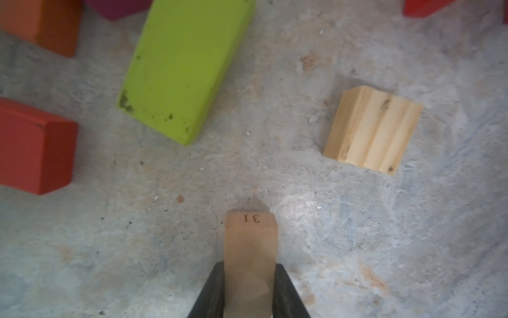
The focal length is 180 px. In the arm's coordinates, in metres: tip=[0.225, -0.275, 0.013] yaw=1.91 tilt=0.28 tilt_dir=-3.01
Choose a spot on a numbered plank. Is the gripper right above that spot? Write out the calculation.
Numbered plank: at (250, 239)
Where the gripper would land: (243, 272)
Gap right in the picture ≈ 0.003 m
Gap up in the picture ≈ 0.023 m
Picture right, in the arm's axes = (cos(yaw), sin(yaw)) = (cos(1.91), sin(1.91)) = (-0.333, 0.943)
Picture up, in the arm's axes = (-sin(yaw), cos(yaw)) = (-0.943, -0.333)
Move = gap right × picture right + gap up × picture up = 0.003 × (-0.333, 0.943) + 0.023 × (-0.943, -0.333) = (-0.023, -0.005) m
Goal = tip + move = (0.225, -0.275) + (-0.023, -0.005) = (0.202, -0.280) m
Length of the move = √((-0.023)² + (-0.005)²) = 0.024 m
Lined up (within 0.02 m)? 0.024 ≥ 0.02, so no
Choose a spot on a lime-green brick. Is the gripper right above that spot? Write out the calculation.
Lime-green brick: at (181, 69)
Where the gripper would land: (243, 272)
Gap right in the picture ≈ -0.022 m
Gap up in the picture ≈ 0.090 m
Picture right, in the arm's axes = (cos(yaw), sin(yaw)) = (cos(1.91), sin(1.91)) = (-0.333, 0.943)
Picture up, in the arm's axes = (-sin(yaw), cos(yaw)) = (-0.943, -0.333)
Move = gap right × picture right + gap up × picture up = -0.022 × (-0.333, 0.943) + 0.090 × (-0.943, -0.333) = (-0.078, -0.051) m
Goal = tip + move = (0.225, -0.275) + (-0.078, -0.051) = (0.147, -0.326) m
Length of the move = √((-0.078)² + (-0.051)²) = 0.093 m
Lined up (within 0.02 m)? 0.093 ≥ 0.02, so no
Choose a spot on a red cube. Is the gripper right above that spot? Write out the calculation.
Red cube: at (36, 146)
Where the gripper would land: (243, 272)
Gap right in the picture ≈ -0.080 m
Gap up in the picture ≈ 0.064 m
Picture right, in the arm's axes = (cos(yaw), sin(yaw)) = (cos(1.91), sin(1.91)) = (-0.333, 0.943)
Picture up, in the arm's axes = (-sin(yaw), cos(yaw)) = (-0.943, -0.333)
Move = gap right × picture right + gap up × picture up = -0.080 × (-0.333, 0.943) + 0.064 × (-0.943, -0.333) = (-0.034, -0.097) m
Goal = tip + move = (0.225, -0.275) + (-0.034, -0.097) = (0.191, -0.372) m
Length of the move = √((-0.034)² + (-0.097)²) = 0.103 m
Lined up (within 0.02 m)? 0.103 ≥ 0.02, so no
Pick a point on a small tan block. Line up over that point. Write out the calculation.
Small tan block: at (372, 129)
Where the gripper would land: (243, 272)
Gap right in the picture ≈ 0.055 m
Gap up in the picture ≈ 0.070 m
Picture right, in the arm's axes = (cos(yaw), sin(yaw)) = (cos(1.91), sin(1.91)) = (-0.333, 0.943)
Picture up, in the arm's axes = (-sin(yaw), cos(yaw)) = (-0.943, -0.333)
Move = gap right × picture right + gap up × picture up = 0.055 × (-0.333, 0.943) + 0.070 × (-0.943, -0.333) = (-0.084, 0.029) m
Goal = tip + move = (0.225, -0.275) + (-0.084, 0.029) = (0.141, -0.246) m
Length of the move = √((-0.084)² + 0.029²) = 0.089 m
Lined up before moving (within 0.02 m)? 0.089 ≥ 0.02, so no
